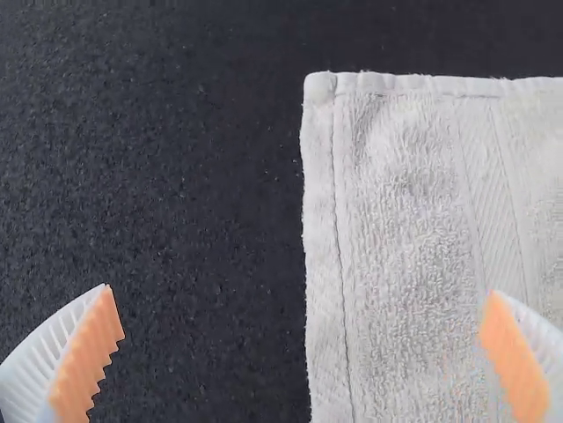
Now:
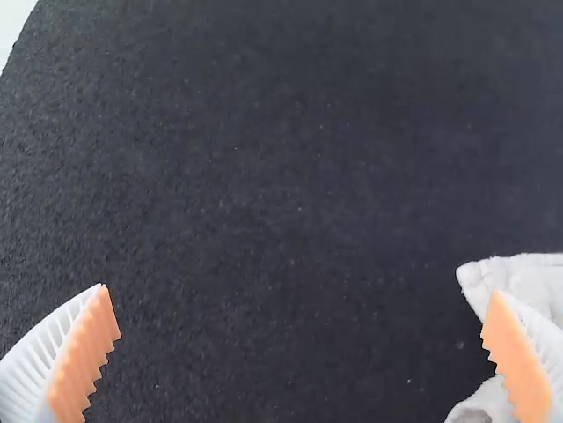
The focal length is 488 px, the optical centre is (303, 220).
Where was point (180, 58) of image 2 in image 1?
[121, 105]
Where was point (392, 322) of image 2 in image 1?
out of view
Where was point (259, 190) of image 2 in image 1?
[246, 328]
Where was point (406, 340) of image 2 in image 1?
out of view
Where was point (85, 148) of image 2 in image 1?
[22, 277]
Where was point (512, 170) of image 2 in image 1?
out of view
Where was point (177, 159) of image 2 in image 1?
[129, 288]
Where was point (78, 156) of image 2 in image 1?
[17, 290]
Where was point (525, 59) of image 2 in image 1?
out of view
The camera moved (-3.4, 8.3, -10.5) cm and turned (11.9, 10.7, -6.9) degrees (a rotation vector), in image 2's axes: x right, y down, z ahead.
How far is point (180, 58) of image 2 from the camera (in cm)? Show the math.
In image 1: (121, 105)
Lens distortion: too large to triangulate
Depth ~ 29.6 cm
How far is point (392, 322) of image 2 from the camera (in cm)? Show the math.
In image 1: out of view, so can't triangulate
Depth ~ 23.5 cm
